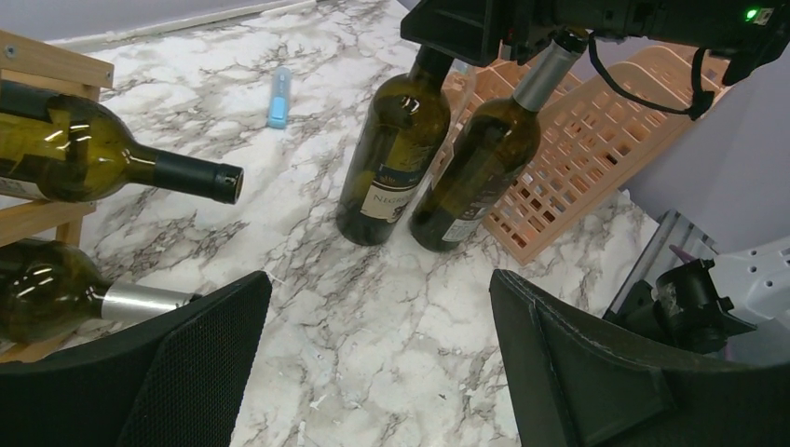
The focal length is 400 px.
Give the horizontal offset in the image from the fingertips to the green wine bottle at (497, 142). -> 10.0 cm right.
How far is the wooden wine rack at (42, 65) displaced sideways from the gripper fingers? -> 21.0 cm left.
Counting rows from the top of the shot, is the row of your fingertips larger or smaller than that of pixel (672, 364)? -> Smaller.
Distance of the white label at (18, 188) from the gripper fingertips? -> ~26.4 cm.
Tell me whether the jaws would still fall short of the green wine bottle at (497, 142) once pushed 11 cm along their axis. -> Yes.
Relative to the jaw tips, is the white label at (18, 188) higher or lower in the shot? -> Higher.
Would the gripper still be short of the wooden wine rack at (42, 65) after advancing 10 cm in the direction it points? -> Yes.
